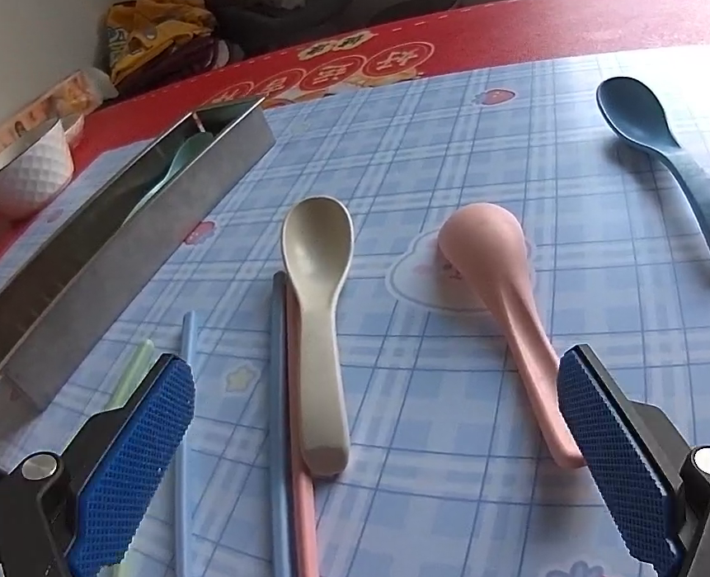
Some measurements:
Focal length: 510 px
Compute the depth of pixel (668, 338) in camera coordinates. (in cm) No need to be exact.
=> 16 centimeters.
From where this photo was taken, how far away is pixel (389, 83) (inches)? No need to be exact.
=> 16 inches.
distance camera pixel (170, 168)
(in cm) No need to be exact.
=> 40 centimeters.
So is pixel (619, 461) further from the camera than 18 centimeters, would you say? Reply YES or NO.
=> NO.
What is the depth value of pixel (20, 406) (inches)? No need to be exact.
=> 10 inches.
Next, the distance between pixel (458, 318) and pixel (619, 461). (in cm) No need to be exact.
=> 12 centimeters.
